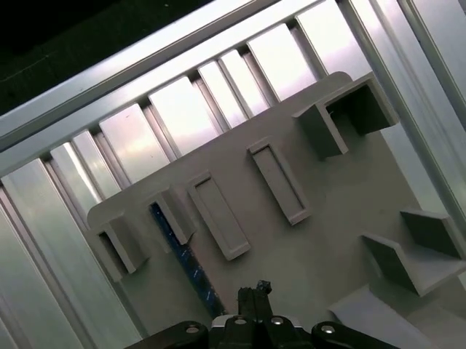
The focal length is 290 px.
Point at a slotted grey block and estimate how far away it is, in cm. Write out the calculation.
Position in the image: (274, 167)
Edge pixels: (259, 141), (302, 219)
Span in the image = sqrt((302 - 259)^2 + (219 - 141)^2) = 89 px
Physical span: about 5.8 cm
Depth = focal length * physical span / span in the image = 290 * 5.8 / 89 = 18.9 cm
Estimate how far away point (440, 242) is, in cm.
17.5
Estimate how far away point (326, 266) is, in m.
0.201
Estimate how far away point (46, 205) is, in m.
0.200
